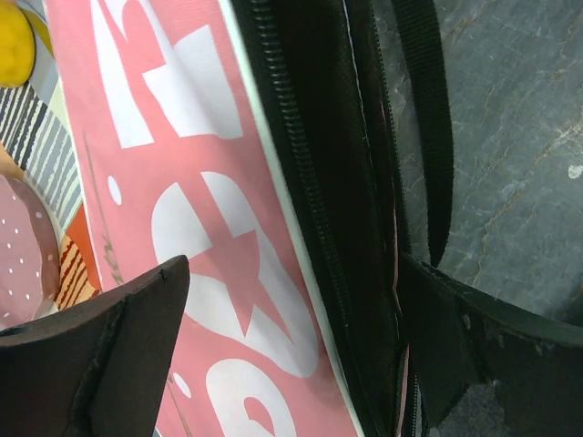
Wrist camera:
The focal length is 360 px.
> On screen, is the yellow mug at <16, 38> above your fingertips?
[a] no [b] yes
b
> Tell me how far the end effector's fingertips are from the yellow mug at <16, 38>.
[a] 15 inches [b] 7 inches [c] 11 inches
a
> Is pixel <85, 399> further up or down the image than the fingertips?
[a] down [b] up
a
